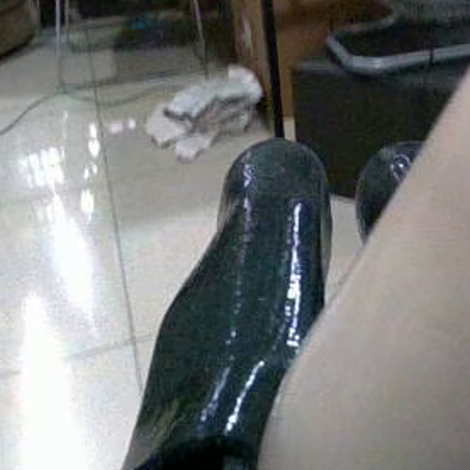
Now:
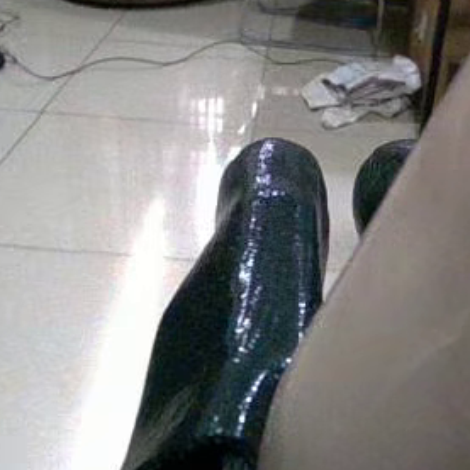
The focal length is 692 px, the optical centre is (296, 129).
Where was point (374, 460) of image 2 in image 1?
moved
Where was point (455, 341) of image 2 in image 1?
moved
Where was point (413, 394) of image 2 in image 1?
moved
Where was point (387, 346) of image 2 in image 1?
moved
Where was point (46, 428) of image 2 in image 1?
out of view
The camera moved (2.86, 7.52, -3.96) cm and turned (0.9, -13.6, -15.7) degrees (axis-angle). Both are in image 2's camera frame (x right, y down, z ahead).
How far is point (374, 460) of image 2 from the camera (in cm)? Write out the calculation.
Match in image 1: it moved, so can't triangulate
Estimated depth ≈ 7.1 cm
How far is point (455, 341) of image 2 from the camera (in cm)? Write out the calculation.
Match in image 1: it moved, so can't triangulate
Estimated depth ≈ 6.5 cm
